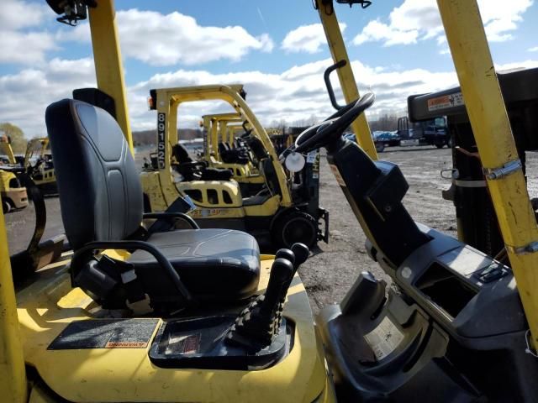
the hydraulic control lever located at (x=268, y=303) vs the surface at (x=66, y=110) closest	the hydraulic control lever located at (x=268, y=303)
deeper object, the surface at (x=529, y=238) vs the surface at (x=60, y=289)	the surface at (x=60, y=289)
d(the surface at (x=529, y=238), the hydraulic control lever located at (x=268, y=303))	2.0 feet
